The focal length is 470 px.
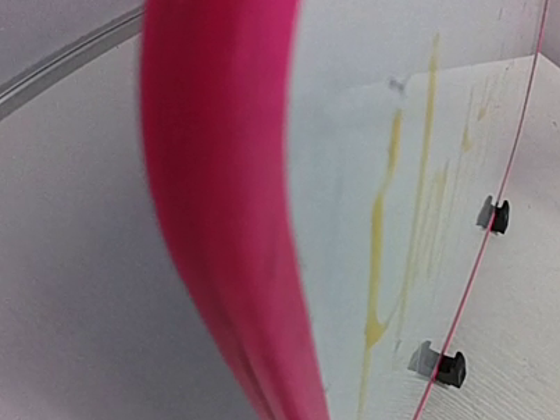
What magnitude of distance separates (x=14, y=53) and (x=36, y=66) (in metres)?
0.028

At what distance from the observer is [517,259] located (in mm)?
380

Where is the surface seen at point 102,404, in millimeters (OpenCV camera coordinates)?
(-112, 116, 261)

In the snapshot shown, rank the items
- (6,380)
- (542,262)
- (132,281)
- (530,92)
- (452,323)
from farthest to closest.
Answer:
(530,92) → (542,262) → (452,323) → (132,281) → (6,380)

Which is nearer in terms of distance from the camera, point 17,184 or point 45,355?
point 45,355

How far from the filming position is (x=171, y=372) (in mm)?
280

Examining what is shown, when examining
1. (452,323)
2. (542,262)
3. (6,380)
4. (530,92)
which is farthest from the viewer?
(530,92)

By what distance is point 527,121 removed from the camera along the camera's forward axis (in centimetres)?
49.9

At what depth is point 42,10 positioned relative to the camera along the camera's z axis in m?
0.391

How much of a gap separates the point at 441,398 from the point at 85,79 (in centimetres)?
40.2

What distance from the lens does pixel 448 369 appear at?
0.293 metres

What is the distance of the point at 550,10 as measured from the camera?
0.589m

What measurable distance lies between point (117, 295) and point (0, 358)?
91 mm

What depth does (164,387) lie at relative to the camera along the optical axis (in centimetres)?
27.4

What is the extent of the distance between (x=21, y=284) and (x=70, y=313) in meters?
0.043

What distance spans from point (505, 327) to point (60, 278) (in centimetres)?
33.6

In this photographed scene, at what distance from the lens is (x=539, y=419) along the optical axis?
0.299 m

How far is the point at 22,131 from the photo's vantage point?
0.363 m

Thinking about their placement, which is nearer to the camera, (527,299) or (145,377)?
(145,377)

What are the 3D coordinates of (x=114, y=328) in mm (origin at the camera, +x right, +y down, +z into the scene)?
(-109, 75, 289)

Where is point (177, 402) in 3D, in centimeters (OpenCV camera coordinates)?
(-6.5, 11.7, 27.0)

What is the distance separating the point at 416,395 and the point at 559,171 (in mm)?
325

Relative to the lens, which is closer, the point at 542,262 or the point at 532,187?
the point at 542,262
